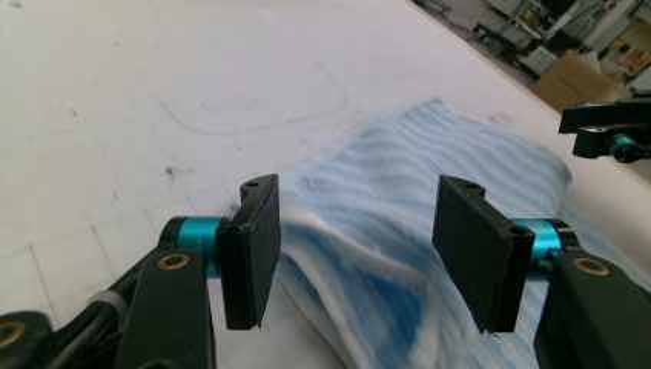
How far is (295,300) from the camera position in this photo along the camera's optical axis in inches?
5.77

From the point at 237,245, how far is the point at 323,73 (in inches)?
9.66

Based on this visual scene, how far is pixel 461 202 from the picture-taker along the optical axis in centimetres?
8.9

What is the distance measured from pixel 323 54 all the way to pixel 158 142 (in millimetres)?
190

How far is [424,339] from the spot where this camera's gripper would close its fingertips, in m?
0.067

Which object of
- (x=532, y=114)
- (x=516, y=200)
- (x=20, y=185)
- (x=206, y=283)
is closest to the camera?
(x=206, y=283)

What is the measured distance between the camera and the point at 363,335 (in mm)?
127

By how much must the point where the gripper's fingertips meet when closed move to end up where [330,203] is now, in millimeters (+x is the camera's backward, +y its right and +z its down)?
(-70, -7, 3)

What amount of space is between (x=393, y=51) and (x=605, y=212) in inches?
10.80

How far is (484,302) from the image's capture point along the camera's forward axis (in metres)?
0.077

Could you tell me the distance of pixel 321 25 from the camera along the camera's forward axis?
0.356 m

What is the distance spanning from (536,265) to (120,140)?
0.182 m

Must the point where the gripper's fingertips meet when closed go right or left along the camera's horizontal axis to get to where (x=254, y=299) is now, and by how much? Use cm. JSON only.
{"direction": "left", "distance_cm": 2.5}

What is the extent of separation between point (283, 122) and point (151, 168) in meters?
0.091

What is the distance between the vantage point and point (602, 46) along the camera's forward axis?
296.5cm

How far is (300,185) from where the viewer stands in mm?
189

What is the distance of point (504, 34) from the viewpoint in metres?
3.301

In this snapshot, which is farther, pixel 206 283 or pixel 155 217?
pixel 155 217

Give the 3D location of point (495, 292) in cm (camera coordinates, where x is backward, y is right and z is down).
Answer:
(-7.3, 3.7, 2.4)

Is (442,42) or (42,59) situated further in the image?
(442,42)

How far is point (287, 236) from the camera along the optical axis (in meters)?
0.156

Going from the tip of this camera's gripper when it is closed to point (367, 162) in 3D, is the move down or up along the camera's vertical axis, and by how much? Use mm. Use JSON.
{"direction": "up", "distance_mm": 22}

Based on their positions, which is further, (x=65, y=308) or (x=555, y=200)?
(x=555, y=200)

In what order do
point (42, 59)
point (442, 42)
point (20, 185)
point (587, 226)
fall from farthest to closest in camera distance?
point (442, 42)
point (587, 226)
point (42, 59)
point (20, 185)

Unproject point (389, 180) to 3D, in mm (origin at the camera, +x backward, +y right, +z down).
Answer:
(-211, 40, -2)

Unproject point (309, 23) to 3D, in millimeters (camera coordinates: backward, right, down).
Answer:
(-346, -17, -167)

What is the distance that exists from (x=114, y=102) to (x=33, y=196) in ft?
0.225
